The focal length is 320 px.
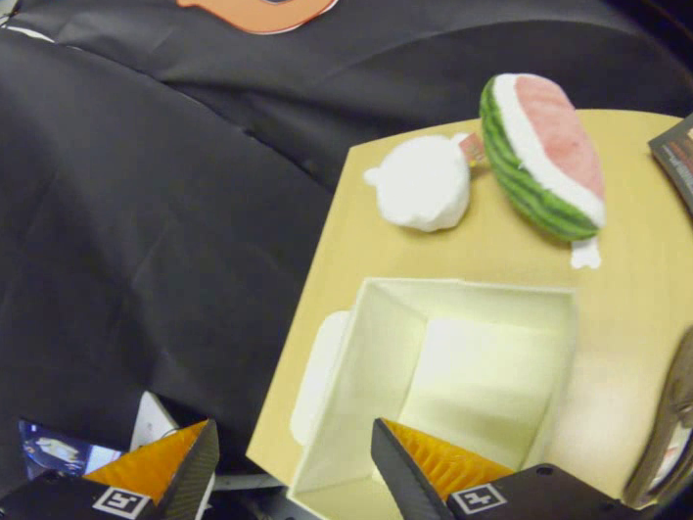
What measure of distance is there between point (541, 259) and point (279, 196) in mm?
787

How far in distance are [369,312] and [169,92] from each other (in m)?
0.858

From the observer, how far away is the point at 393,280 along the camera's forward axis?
0.284m

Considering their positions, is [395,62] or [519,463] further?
[395,62]

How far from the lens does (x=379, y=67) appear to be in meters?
0.553

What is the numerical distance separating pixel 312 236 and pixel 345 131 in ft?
1.400

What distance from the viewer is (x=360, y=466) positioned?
290mm

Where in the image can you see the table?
(630, 306)

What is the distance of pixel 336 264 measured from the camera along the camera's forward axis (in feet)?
1.933

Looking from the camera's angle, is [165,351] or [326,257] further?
[165,351]

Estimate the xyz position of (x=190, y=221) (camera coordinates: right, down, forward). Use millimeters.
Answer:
(-431, -132, 803)

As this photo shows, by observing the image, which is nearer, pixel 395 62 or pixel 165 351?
pixel 395 62

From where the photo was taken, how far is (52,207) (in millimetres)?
517

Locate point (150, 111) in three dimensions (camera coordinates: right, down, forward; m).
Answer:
(-0.504, -0.486, 0.639)

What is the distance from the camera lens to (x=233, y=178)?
853 mm

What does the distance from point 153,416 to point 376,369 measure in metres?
0.821

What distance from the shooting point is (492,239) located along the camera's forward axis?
1.360 ft

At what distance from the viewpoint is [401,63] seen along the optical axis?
0.527 meters
